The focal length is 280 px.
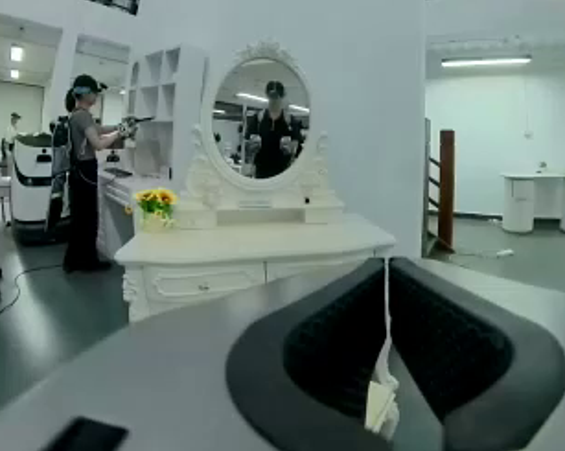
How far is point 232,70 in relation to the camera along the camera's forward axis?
118.1 cm

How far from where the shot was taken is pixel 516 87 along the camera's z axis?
8.302ft

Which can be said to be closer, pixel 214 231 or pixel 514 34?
pixel 214 231

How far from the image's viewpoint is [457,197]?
139.08 inches

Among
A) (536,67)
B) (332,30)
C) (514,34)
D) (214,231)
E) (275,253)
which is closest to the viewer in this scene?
(275,253)

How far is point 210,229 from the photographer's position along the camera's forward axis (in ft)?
4.115

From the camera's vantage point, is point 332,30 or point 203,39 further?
point 203,39

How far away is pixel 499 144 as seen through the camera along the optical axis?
291.7 cm

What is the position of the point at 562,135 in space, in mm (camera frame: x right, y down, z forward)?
(3599, -926, 2296)

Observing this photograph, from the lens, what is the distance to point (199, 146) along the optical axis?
1258 mm

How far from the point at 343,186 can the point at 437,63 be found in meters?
3.087

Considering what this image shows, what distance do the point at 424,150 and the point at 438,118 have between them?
2815mm

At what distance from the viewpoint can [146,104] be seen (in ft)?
8.379

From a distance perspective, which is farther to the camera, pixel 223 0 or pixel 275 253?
pixel 223 0

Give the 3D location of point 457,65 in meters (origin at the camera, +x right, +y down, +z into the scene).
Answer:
(2.340, -2.141, 2.845)

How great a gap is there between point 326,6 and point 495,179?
331.9cm

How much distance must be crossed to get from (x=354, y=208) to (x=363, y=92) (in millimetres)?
662

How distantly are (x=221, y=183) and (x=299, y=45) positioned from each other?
3.369 ft

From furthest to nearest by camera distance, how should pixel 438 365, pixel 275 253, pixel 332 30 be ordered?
pixel 332 30, pixel 275 253, pixel 438 365

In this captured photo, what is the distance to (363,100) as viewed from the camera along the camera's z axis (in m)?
1.373

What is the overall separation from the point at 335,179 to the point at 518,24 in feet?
8.819

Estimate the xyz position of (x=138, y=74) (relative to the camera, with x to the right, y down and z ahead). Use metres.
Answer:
(-1.540, -1.363, 2.571)

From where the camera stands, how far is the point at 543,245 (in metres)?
2.260
